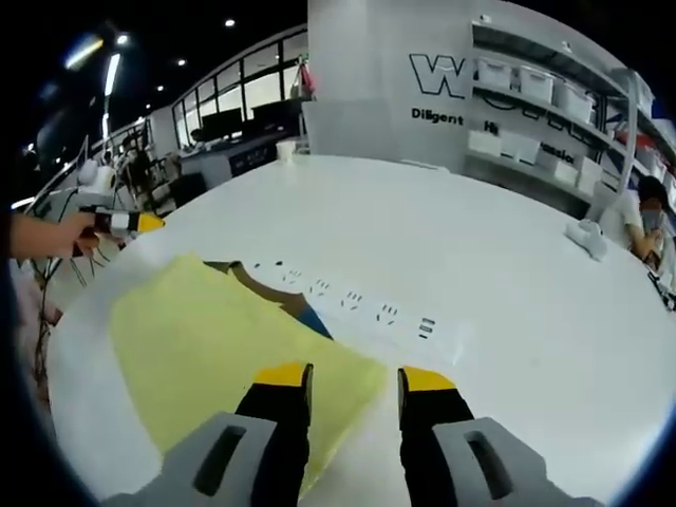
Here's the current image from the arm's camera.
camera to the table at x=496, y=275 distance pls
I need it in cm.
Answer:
26.2 centimeters
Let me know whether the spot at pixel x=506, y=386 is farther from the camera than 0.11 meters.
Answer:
yes
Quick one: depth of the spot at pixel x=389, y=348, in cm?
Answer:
19.5 centimeters
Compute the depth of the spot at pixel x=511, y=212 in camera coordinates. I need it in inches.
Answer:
16.4 inches
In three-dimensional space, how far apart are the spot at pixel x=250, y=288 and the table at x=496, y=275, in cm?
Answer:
32.6 centimeters
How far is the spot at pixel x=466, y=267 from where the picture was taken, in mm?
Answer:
275 millimeters
